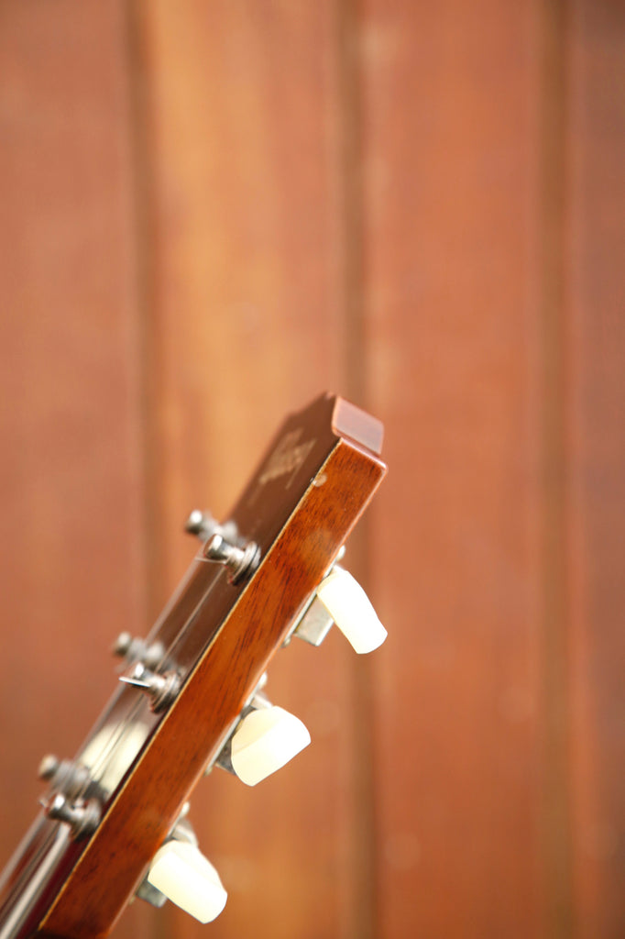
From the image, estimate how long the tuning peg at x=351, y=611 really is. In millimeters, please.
19mm
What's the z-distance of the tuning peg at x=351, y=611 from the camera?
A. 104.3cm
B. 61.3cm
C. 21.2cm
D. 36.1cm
C
